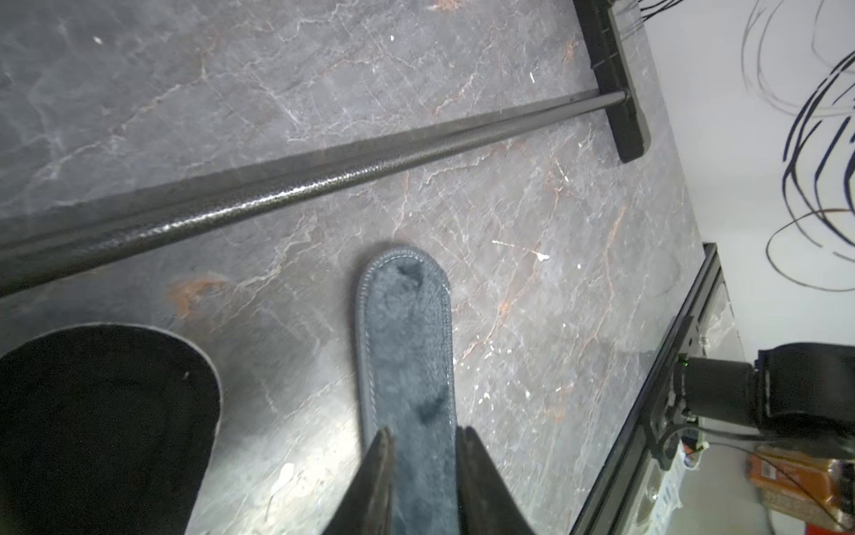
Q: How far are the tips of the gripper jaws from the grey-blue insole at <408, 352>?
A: 0.074 m
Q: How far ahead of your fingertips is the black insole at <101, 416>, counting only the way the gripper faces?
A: 0.006 m
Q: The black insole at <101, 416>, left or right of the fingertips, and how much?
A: left 0.109 m
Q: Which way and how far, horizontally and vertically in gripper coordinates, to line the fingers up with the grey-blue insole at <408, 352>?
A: left 0.009 m, then down 0.026 m
